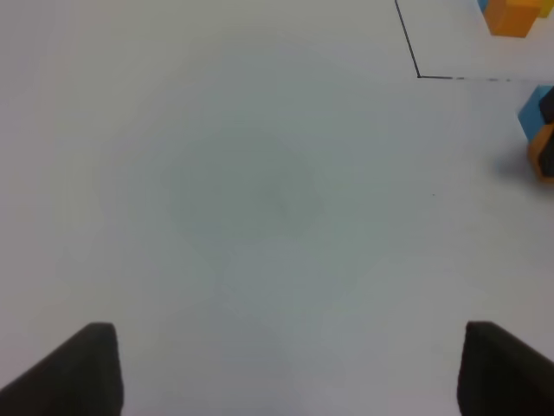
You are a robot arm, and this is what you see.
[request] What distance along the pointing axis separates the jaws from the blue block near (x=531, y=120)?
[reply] 0.372 m
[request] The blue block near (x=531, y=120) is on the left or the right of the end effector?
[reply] Right
